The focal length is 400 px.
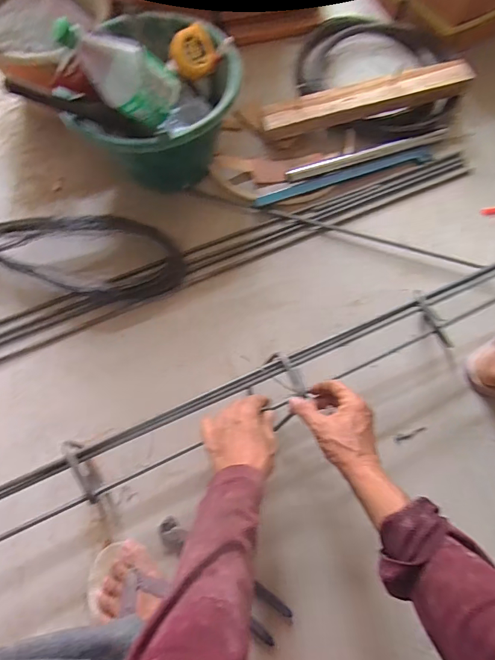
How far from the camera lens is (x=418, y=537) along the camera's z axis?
36.2 cm

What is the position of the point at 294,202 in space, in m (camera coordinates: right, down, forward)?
(0.089, -0.243, 0.748)

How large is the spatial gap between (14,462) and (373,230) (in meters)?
0.734

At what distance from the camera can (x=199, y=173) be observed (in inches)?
29.43

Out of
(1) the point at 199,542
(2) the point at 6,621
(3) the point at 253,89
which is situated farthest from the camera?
(3) the point at 253,89

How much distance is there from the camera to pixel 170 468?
1.996 feet

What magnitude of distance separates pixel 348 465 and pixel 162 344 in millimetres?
365

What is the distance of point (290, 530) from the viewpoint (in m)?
0.603

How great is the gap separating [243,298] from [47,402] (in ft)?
1.193

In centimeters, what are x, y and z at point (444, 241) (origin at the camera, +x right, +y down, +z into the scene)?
(36.9, -16.6, 74.1)

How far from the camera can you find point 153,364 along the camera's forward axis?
662 millimetres

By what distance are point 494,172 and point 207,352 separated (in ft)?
2.256

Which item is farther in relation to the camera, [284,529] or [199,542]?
[284,529]

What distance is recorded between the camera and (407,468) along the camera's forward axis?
24.84 inches

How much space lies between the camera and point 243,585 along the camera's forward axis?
329 millimetres

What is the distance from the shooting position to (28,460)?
24.03 inches

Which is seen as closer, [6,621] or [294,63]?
[6,621]

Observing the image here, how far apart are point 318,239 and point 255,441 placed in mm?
435

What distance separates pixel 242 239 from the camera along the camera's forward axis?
72.3cm

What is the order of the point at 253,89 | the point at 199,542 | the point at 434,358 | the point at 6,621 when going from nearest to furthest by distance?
the point at 199,542 → the point at 6,621 → the point at 434,358 → the point at 253,89

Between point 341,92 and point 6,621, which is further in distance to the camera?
point 341,92

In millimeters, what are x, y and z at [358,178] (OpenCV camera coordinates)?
(218, -297, 775)

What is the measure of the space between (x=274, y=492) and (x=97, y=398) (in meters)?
0.322
